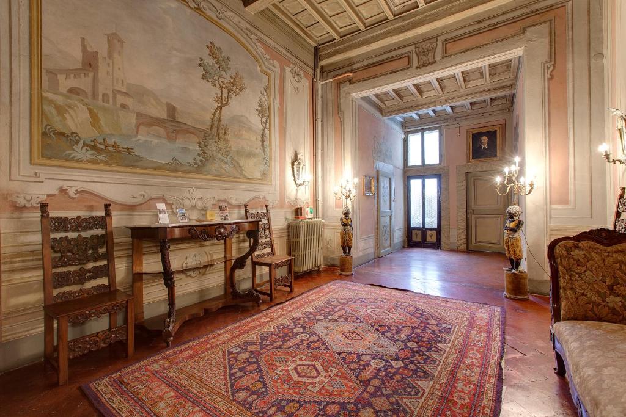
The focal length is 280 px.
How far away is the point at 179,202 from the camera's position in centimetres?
309

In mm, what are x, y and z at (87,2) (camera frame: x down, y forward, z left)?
(-1837, 2471, 2003)

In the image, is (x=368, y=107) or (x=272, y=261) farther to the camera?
(x=368, y=107)

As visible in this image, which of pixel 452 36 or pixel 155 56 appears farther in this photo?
pixel 452 36

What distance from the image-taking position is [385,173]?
7.00m

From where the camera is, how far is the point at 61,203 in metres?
2.31

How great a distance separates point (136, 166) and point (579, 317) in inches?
149

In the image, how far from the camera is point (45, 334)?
203cm

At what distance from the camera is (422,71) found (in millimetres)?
4668

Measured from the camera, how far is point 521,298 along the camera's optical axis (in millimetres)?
3498

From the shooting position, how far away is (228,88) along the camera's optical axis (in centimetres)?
368

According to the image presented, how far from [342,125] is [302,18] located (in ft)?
6.19

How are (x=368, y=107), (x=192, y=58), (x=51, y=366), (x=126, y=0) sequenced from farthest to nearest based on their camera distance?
(x=368, y=107) > (x=192, y=58) > (x=126, y=0) > (x=51, y=366)

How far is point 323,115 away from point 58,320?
4.93m

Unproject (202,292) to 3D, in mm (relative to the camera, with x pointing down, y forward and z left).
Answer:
(1013, 3361, 1334)

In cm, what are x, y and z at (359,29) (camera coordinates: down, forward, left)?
(-317, 491, -83)

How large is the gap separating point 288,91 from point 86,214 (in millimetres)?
3460

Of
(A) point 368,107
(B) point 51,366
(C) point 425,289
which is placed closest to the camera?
(B) point 51,366

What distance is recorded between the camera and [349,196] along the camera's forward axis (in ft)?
17.0

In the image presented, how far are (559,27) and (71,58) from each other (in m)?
5.56

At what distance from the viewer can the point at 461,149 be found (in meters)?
7.72

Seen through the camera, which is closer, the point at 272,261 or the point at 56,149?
the point at 56,149

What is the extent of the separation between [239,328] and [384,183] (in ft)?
17.4
